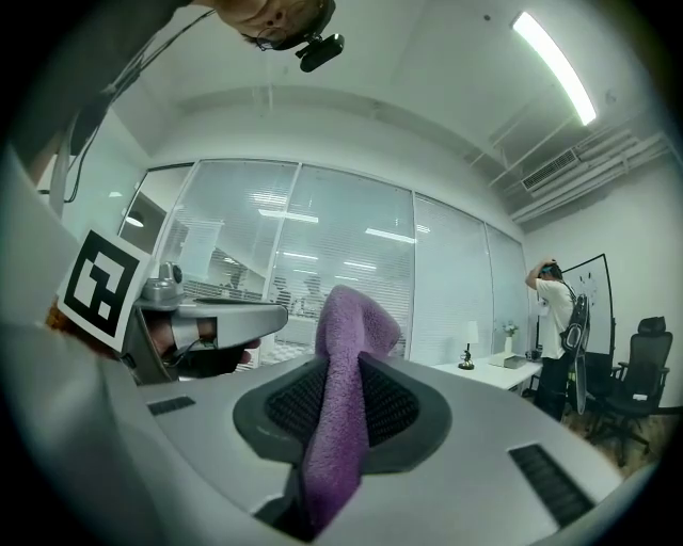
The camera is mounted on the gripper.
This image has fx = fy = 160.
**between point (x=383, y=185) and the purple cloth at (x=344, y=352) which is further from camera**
Point (x=383, y=185).

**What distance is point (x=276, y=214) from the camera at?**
1.16 metres.

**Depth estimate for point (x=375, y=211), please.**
1.31 metres.

